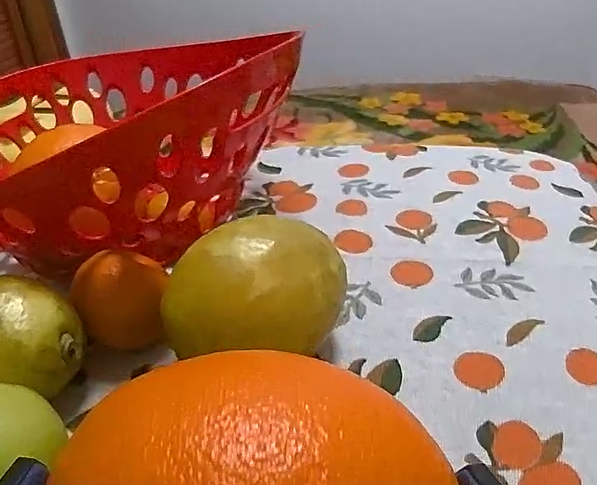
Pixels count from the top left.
Please report the distance between the lens and point (273,316).
About 16.0 centimetres.
Which is further off, point (143,404) or point (485,343)?
Probably point (485,343).
Work out how far point (378,418) is from point (512,388).
Straight line: 11.2 centimetres.
